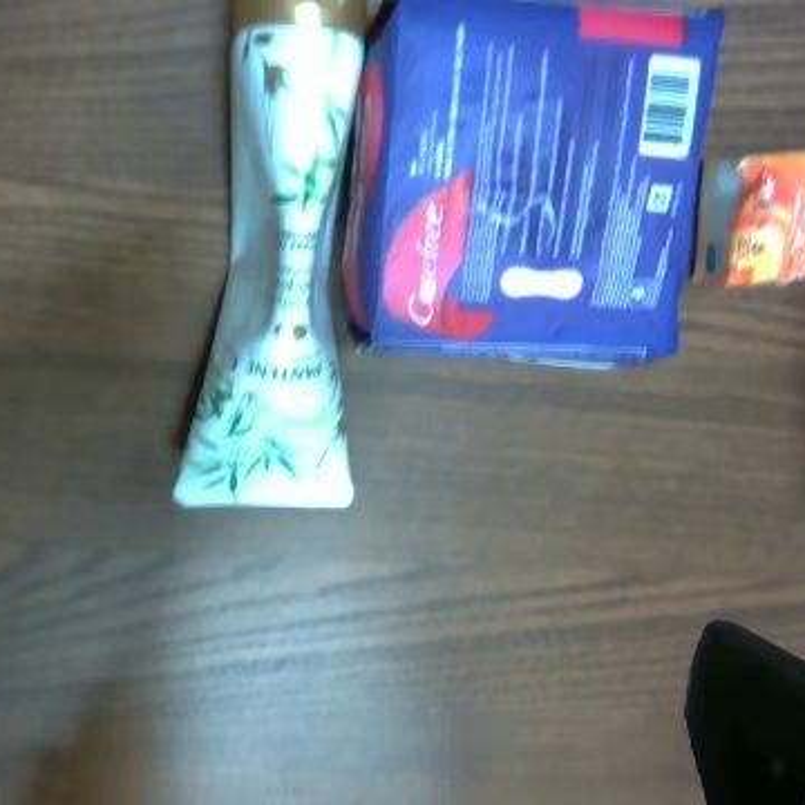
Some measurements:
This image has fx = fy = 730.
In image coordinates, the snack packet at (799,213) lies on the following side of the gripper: right.
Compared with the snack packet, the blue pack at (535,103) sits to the left in the photo.
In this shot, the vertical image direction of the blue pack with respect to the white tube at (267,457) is up.
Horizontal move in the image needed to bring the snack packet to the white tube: left.
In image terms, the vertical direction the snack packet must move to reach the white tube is down.
